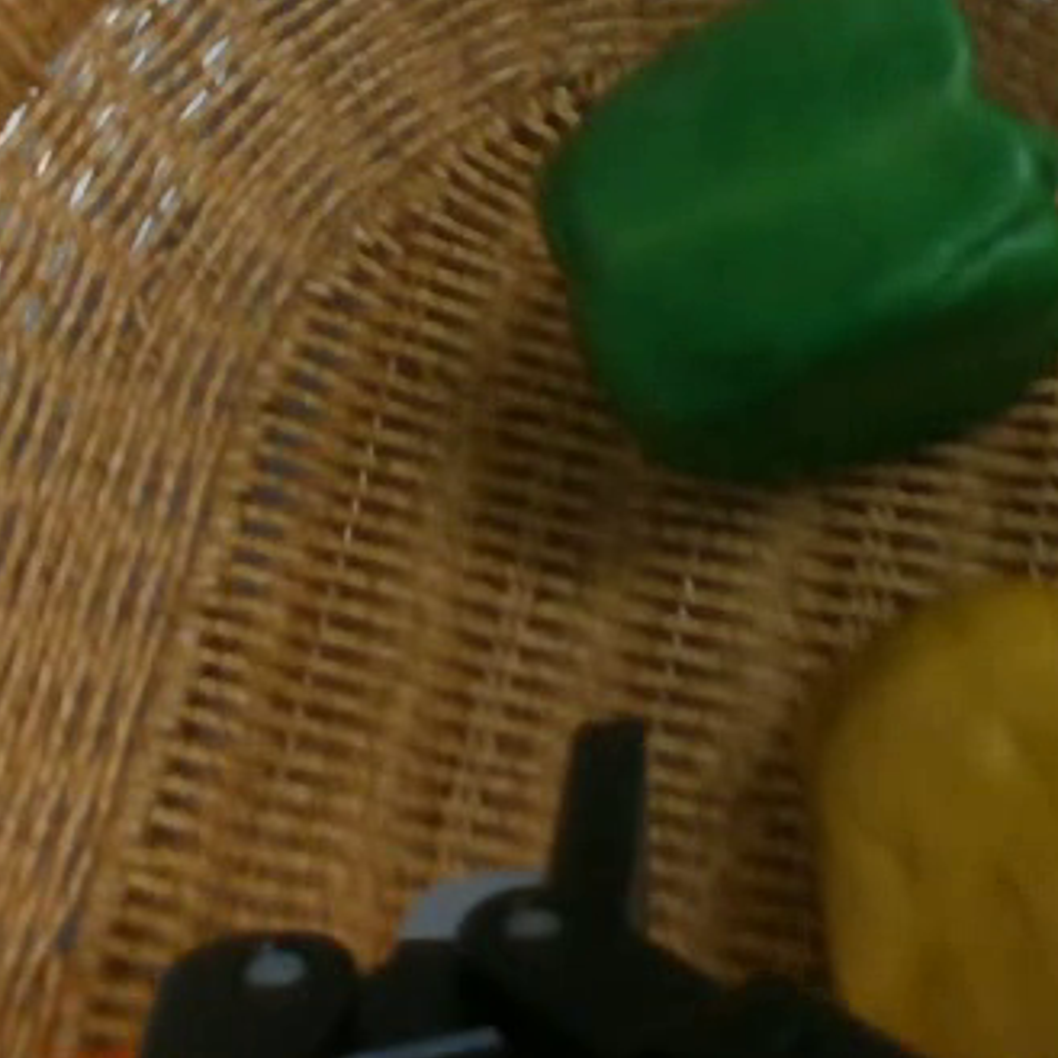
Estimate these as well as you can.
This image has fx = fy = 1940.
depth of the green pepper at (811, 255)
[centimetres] I'd say 29.2cm.
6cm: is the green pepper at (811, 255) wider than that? Yes
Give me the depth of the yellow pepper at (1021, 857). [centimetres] 28.1cm from the camera.
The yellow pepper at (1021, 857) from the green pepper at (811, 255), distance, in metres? It's about 0.094m.
